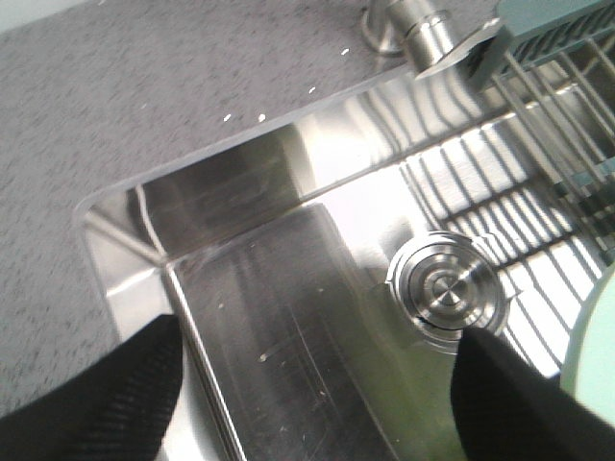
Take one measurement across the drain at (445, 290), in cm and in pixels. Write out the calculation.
True size ≈ 11.4 cm
Edges: (406, 310), (492, 267)
Size in the image = √((492 - 406)² + (310 - 267)²) = 96 px
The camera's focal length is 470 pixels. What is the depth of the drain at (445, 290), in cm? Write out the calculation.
Distance = focal length · true size / size in the image = 470 · 11.4 / 96 = 55.8 cm
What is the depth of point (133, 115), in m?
0.367
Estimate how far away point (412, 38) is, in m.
0.334
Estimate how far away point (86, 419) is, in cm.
6.9
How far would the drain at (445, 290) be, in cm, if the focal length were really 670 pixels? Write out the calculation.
Distance = focal length · true size / size in the image = 670 · 11.4 / 96 = 79.6 cm
